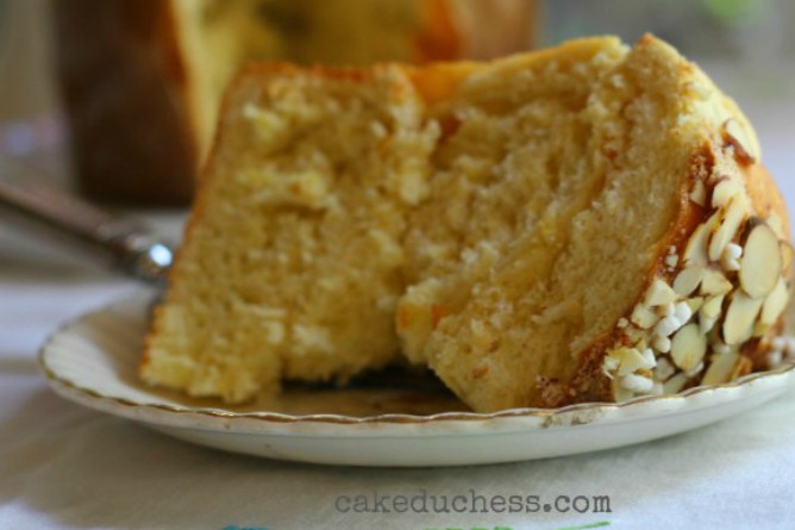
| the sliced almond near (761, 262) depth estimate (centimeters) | 38 |
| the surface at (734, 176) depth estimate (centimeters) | 38 |
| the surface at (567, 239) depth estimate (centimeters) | 40 |
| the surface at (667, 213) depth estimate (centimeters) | 38 |
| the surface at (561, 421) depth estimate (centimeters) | 35 |
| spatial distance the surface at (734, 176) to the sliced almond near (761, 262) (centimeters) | 2 |
